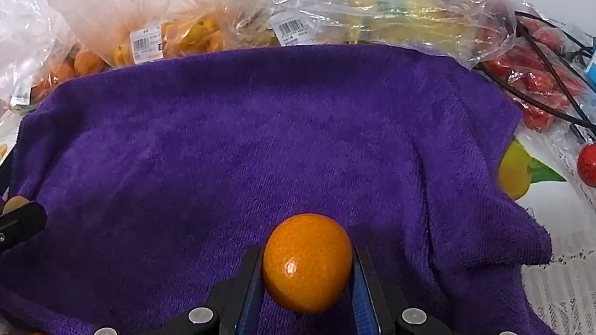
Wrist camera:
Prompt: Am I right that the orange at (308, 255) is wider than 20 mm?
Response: Yes.

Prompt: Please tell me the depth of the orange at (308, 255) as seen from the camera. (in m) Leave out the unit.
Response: 0.105

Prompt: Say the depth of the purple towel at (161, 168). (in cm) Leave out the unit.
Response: 18.8

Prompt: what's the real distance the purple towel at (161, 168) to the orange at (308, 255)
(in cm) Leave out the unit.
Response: 12.9

